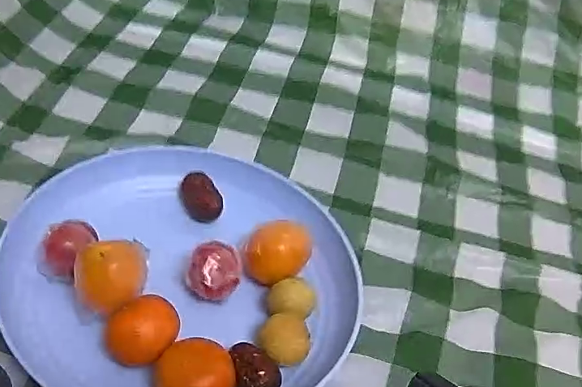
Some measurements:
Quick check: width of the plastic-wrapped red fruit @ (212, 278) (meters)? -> Looks like 0.029m.
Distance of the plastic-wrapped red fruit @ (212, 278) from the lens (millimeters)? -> Looks like 328mm.
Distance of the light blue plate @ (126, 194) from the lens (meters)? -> I'd say 0.380m.
